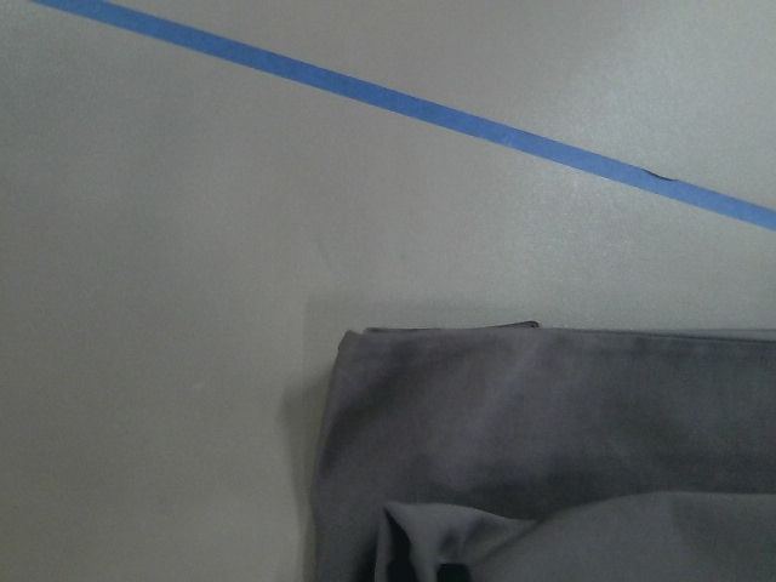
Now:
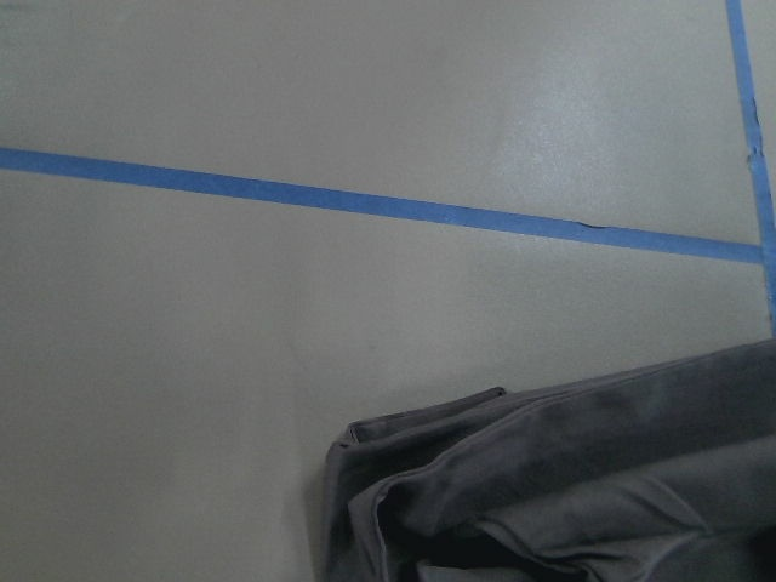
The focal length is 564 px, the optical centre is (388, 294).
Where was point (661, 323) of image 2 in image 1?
[718, 290]
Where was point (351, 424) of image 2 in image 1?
[367, 329]
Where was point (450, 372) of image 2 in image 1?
[482, 298]
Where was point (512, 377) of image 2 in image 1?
[548, 315]
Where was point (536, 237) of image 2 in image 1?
[597, 176]
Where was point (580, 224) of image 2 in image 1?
[646, 172]
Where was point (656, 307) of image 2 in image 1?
[715, 273]
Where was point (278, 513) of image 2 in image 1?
[275, 406]
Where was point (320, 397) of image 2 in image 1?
[340, 296]
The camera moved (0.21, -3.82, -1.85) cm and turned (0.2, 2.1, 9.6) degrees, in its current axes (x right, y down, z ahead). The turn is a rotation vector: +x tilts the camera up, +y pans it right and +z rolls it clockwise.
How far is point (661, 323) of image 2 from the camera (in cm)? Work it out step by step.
Match in image 1: (718, 290)
Lens distortion: small
Without the rotation = (718, 290) rotated by (-0.2, -2.1, -9.6) degrees = (686, 240)
Shift in y = 240 − 323 = -83 px
Pixels from centre = 240 − 294 = -54 px
Depth = (focal length × move down − pixels from centre × move ahead) ÷ shift = (564 × (-3.82) − (-54) × (-1.85)) ÷ (-83) = (-2154.48 − 99.9) ÷ (-83) = -2254.38 ÷ (-83) = 27.2 cm
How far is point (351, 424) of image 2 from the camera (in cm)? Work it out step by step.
Match in image 1: (367, 329)
Lens distortion: small
Without the rotation = (367, 329) rotated by (-0.2, -2.1, -9.6) degrees = (353, 336)
Shift in y = 336 − 424 = -88 px
Pixels from centre = 336 − 294 = 42 px
Depth = (focal length × move down − pixels from centre × move ahead) ÷ shift = (564 × (-3.82) − 42 × (-1.85)) ÷ (-88) = (-2154.48 − (-77.7)) ÷ (-88) = -2076.78 ÷ (-88) = 23.6 cm
